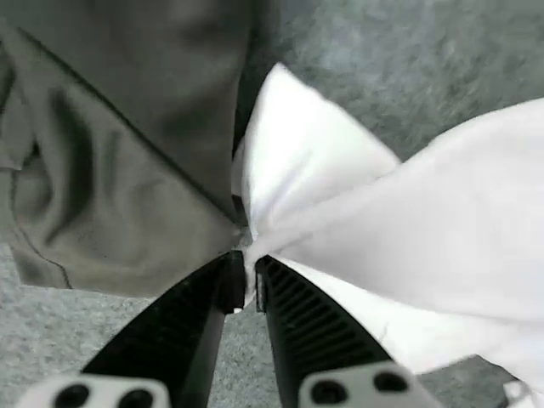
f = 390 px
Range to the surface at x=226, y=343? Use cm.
Somewhere near 19.3 centimetres.
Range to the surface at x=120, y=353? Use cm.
Somewhere near 8.4 centimetres.
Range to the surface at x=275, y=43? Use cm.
Somewhere near 14.6 centimetres.
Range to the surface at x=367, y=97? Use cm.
Somewhere near 15.0 centimetres.
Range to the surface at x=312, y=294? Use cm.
Somewhere near 10.9 centimetres.
